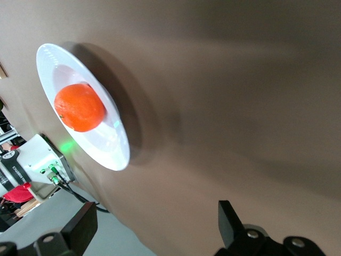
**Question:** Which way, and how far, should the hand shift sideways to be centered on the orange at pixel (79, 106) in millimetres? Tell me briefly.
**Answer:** 113 millimetres left.

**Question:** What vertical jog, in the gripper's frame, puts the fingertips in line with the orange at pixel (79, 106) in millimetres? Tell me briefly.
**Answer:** It's 76 millimetres up.

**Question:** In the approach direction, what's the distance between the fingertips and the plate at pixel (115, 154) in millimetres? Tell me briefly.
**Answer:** I'd say 173 millimetres.

